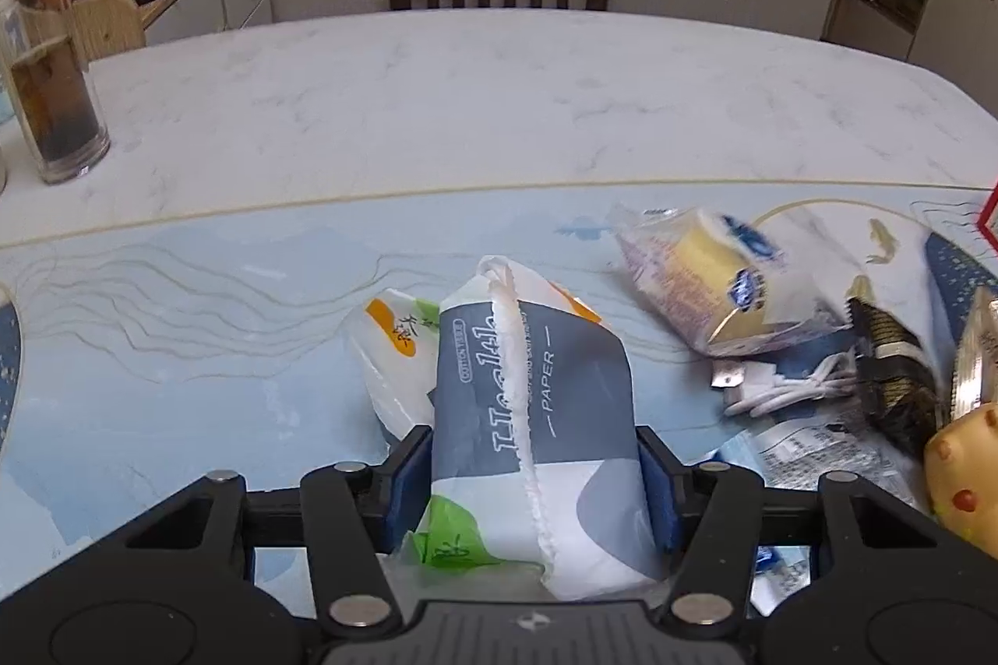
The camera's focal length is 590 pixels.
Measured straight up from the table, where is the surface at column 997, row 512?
0.036 m
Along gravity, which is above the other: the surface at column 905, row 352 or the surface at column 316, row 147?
The surface at column 905, row 352
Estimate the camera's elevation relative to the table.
0.192 m
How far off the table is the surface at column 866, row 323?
0.041 m
